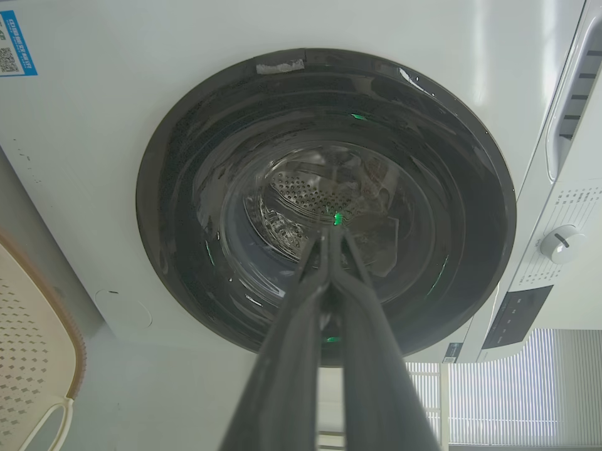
Question: Let me check the distance from point column 261, row 205 to the basket seen at column 5, row 326. Give it in mm. Roughly is fine. Leave out the unit.
Answer: 355

Question: the depth at the basket seen at column 5, row 326? Give it in mm. Roughly is fine. Leave out the unit.
Answer: 416

Question: Along the viewing direction, how far away is point column 266, row 234? Give it in mm. Roughly is fine. Leave out the unit.
Answer: 513

Question: Estimate the extra distance from the camera to point column 261, row 205 compared with point column 228, row 62. Give it in mm. Roughly is fine. Leave out the unit.
Answer: 132

